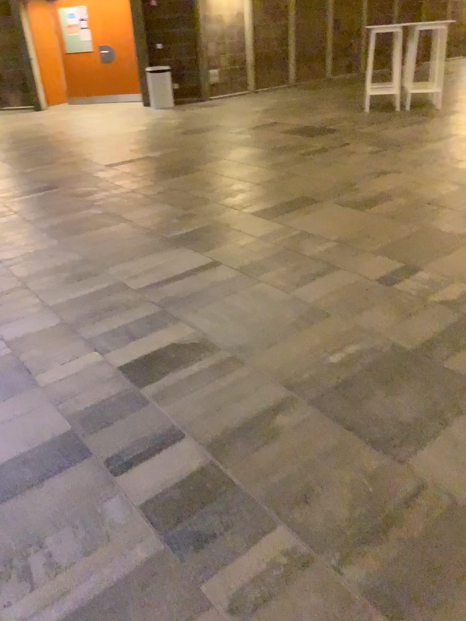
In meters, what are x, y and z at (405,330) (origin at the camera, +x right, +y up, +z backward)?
(0.84, -0.13, -2.47)

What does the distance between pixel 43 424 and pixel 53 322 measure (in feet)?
2.78

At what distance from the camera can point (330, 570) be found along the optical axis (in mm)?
1404

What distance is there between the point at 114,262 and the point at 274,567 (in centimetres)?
243

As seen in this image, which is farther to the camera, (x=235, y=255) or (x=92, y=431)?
(x=235, y=255)

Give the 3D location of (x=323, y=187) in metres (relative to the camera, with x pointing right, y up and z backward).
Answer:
(0.83, 1.08, -4.72)

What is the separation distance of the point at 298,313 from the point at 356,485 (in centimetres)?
115

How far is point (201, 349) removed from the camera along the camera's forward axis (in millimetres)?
2424

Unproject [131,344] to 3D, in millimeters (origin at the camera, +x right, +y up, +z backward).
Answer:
(-490, -198, -2492)

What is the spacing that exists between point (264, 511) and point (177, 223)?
283 cm

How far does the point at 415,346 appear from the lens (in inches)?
92.2

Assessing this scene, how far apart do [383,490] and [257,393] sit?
2.13 feet

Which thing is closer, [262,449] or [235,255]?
[262,449]

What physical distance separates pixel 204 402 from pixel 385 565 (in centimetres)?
91

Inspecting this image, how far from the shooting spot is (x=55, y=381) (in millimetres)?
2258

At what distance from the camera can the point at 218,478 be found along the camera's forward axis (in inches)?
67.7

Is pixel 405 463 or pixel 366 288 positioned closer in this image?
pixel 405 463

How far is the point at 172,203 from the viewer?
4.51 meters

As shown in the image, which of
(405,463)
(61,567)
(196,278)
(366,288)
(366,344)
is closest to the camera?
(61,567)

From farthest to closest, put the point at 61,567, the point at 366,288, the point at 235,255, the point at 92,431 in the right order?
the point at 235,255 > the point at 366,288 > the point at 92,431 > the point at 61,567

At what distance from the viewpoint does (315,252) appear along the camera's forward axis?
336 cm

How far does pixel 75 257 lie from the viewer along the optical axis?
11.7ft

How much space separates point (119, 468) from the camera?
1776 mm
